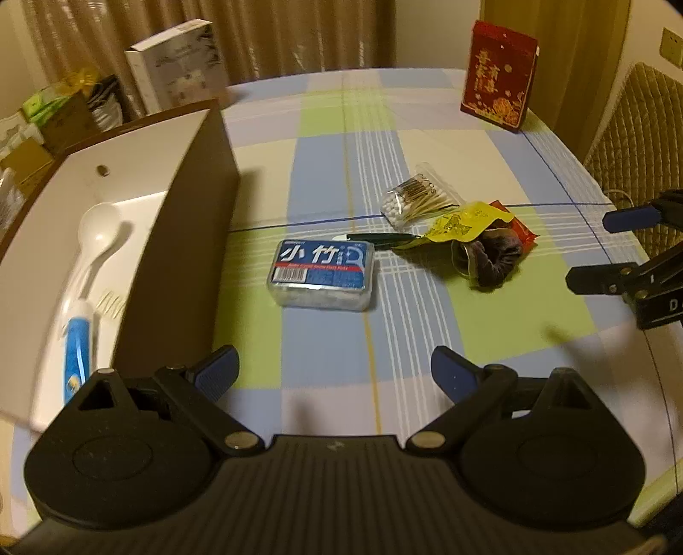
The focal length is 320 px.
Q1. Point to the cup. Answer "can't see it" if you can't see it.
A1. can't see it

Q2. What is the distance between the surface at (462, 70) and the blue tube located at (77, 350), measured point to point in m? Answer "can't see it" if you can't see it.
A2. 0.835 m

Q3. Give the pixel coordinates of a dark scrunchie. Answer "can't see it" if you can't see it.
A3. (491, 261)

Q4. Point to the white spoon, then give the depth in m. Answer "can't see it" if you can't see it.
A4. (96, 231), 0.329 m

